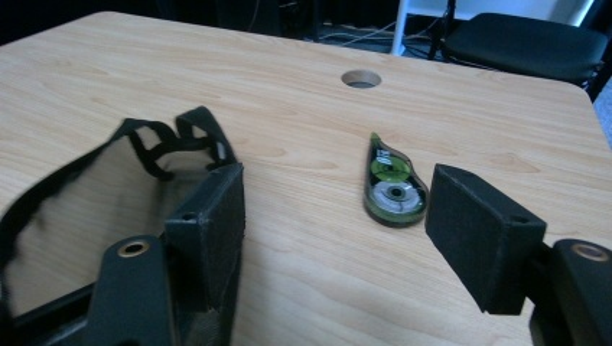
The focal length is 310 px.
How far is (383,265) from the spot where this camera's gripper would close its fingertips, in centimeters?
11.7

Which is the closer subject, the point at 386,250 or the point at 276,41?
the point at 386,250

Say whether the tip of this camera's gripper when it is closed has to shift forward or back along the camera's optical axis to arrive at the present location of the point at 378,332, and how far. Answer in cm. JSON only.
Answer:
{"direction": "forward", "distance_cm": 6.5}

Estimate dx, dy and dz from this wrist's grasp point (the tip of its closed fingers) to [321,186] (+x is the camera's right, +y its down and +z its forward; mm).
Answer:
(4, 5, 147)

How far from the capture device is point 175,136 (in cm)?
25.0

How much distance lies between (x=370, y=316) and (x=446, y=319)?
4.4 centimetres

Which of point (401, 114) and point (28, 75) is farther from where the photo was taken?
point (28, 75)

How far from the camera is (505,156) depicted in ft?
0.925

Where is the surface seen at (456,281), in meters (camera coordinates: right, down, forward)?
(0.096, 0.069, 0.198)

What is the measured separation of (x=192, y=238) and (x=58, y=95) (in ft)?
1.396

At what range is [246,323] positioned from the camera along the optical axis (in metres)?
0.182

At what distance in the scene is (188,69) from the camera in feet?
1.380

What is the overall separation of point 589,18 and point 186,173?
1.569 metres

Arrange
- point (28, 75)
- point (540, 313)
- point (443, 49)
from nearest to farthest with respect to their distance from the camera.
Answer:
point (540, 313)
point (28, 75)
point (443, 49)

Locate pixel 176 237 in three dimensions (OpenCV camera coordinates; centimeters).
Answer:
(-2.8, 1.4, 6.9)

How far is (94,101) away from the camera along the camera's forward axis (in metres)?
0.365

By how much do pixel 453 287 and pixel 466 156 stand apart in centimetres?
13.4

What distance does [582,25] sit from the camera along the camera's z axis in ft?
3.878

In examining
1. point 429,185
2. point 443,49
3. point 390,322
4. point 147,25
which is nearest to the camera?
point 390,322

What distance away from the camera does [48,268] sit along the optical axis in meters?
0.209

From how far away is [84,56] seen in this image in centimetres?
45.8

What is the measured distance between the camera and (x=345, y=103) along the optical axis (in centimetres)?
35.2

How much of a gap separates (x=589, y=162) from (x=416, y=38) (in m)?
1.867

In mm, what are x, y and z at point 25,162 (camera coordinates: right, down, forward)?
(-260, -10, 289)

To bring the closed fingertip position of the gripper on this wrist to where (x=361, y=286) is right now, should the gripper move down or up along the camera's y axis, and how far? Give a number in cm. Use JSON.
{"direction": "down", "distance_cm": 6.5}

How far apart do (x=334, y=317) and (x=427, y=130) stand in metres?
0.209

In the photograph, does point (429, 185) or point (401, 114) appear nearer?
point (429, 185)
